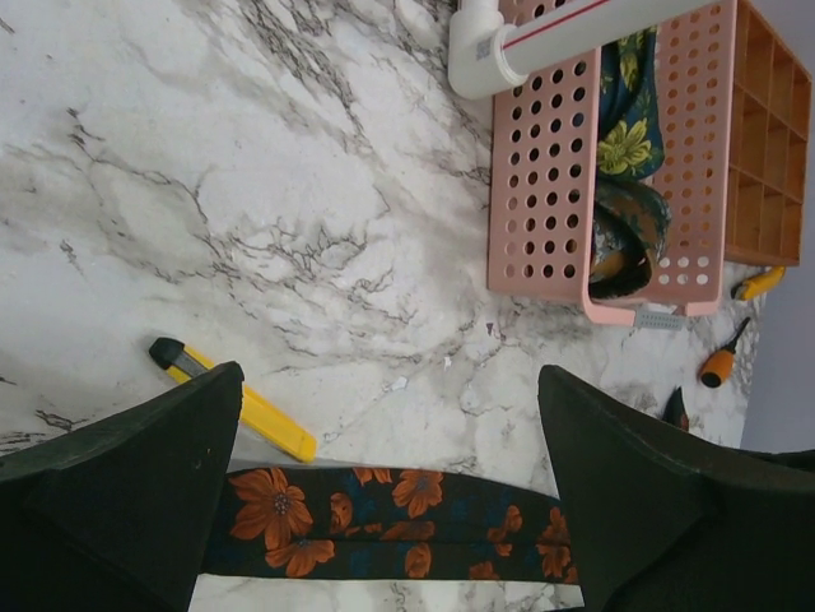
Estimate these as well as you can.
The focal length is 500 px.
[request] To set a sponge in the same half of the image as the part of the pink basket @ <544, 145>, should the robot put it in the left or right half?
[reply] right
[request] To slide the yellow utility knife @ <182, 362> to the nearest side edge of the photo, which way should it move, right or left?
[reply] left
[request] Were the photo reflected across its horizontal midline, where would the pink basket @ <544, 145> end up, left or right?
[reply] right
